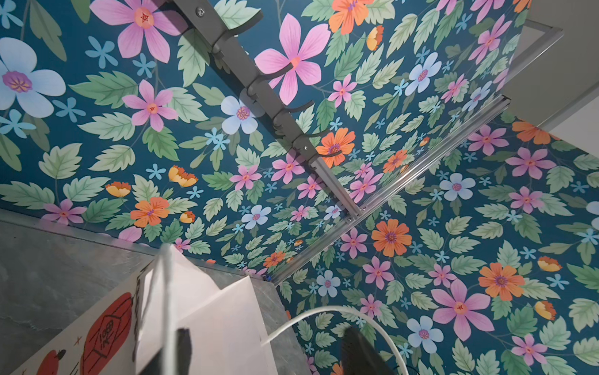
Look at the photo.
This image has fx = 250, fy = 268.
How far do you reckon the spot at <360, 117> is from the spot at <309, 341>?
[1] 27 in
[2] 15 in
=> 1
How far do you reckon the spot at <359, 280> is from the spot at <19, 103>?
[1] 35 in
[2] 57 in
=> 1
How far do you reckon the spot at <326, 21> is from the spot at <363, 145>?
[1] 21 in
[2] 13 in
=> 2
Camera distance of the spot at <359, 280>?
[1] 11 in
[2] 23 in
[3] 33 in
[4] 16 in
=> 3
